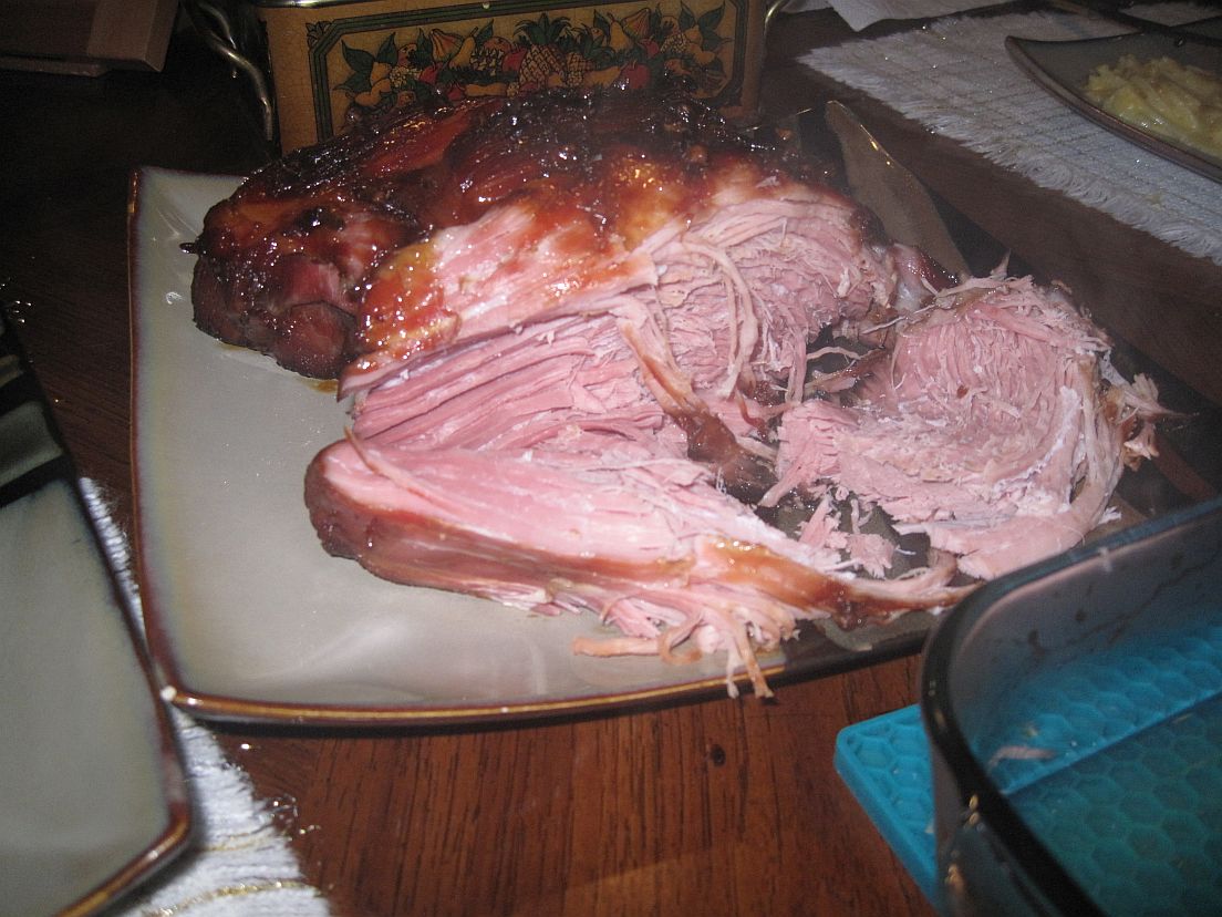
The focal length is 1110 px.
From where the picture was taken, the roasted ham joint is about 330 millimetres away.
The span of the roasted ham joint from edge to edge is 160 millimetres.
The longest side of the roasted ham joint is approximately 280 millimetres.
